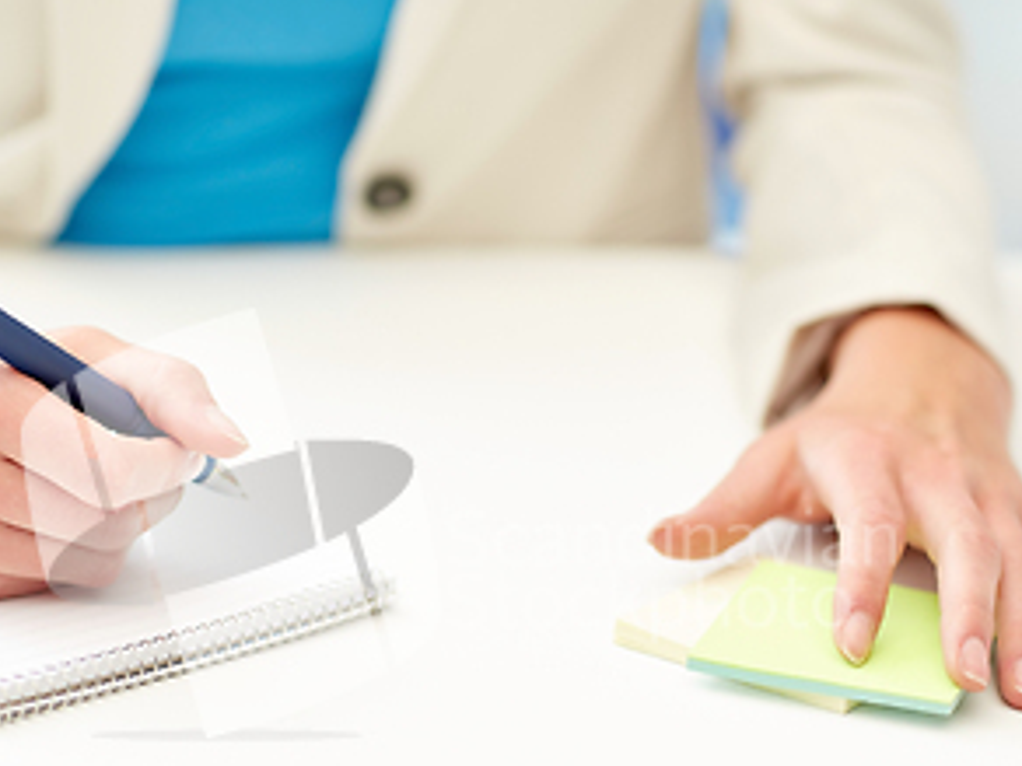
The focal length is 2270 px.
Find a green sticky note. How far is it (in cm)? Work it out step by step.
Position in the image: (810, 652)
Opposite edges: (712, 624), (964, 694)
Size in pixels = sqrt((964 - 712)^2 + (694 - 624)^2) = 262 px
Physical size: about 7.5 cm
Distance = focal length * physical size / size in pixels = 2270 * 7.5 / 262 = 65.0 cm
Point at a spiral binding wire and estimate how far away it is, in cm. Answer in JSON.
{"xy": [173, 652], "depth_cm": 64.0}
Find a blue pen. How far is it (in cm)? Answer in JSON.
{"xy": [36, 358], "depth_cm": 64.2}
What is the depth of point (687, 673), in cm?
65.1
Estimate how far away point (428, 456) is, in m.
0.786
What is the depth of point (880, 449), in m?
0.741
